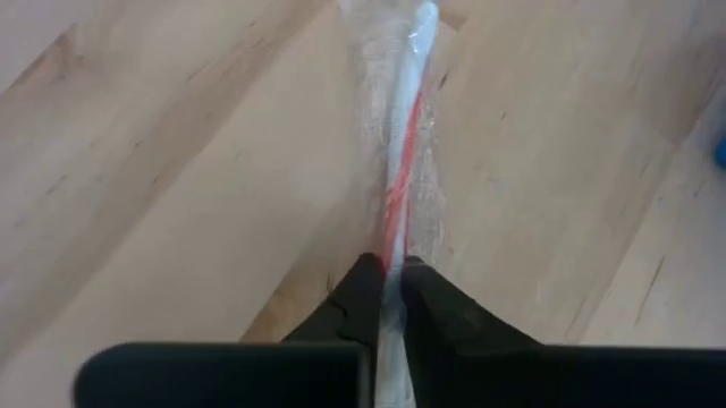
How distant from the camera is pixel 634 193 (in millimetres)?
123

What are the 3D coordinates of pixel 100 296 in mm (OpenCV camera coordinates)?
(-65, 23, 92)

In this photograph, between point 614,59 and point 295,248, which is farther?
point 614,59

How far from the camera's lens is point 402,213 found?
0.345 feet

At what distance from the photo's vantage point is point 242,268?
9.8 centimetres

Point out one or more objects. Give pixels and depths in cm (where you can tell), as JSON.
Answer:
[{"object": "handle", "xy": [391, 252], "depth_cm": 10.3}, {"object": "clear wrapper", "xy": [399, 159]}]

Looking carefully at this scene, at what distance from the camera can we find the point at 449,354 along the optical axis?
2.37 inches

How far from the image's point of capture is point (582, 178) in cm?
12.0

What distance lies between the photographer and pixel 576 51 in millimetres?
124

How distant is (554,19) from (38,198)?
0.16m

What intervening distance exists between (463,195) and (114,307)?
0.324 feet

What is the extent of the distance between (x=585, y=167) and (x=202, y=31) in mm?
125

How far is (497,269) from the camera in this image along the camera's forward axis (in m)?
0.11

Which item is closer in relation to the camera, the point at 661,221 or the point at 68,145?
the point at 68,145

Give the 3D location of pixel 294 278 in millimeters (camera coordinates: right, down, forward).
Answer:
(-18, 20, 101)

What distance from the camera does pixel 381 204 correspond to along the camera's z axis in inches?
4.13

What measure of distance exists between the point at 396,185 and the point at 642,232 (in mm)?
87
